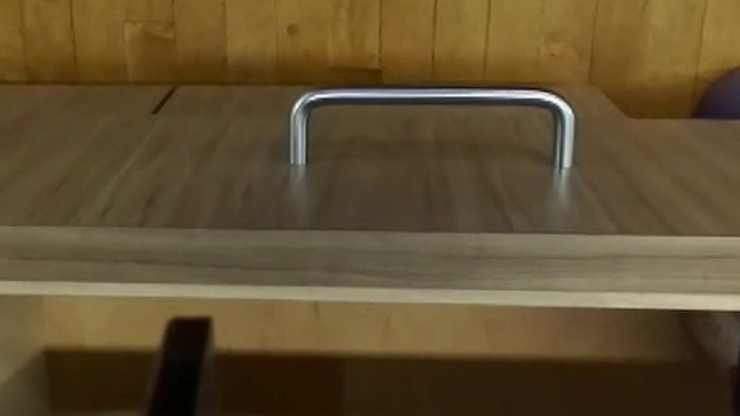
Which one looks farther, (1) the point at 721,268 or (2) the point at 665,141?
(2) the point at 665,141

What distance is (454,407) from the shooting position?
0.45 meters

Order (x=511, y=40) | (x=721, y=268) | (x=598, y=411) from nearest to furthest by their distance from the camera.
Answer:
(x=721, y=268) → (x=598, y=411) → (x=511, y=40)

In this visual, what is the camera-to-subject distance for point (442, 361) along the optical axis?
44.2cm

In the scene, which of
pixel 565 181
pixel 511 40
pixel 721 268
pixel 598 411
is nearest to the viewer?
pixel 721 268

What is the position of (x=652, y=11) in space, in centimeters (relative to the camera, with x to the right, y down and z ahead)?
(29.3, -20.5, 106.7)

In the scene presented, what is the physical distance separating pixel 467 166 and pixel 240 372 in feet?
0.48

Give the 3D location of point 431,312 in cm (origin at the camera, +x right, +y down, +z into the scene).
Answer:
(2.6, 4.6, 43.4)

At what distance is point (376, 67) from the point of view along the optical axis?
107.8cm

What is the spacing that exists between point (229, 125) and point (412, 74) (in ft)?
2.20

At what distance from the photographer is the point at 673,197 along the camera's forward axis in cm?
35.5

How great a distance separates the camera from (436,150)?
1.330ft

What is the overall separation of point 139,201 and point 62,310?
0.12 metres

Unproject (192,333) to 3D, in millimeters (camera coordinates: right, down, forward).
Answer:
(-27, 19, 147)

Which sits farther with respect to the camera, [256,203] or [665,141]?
[665,141]

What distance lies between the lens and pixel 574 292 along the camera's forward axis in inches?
12.74

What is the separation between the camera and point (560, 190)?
359 mm

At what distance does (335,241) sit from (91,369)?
0.597ft

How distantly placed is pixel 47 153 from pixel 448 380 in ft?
0.66

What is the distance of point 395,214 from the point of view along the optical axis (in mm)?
331

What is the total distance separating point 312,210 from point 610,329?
0.560 ft

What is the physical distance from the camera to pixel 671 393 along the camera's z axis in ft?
1.45

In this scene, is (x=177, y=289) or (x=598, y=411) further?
(x=598, y=411)
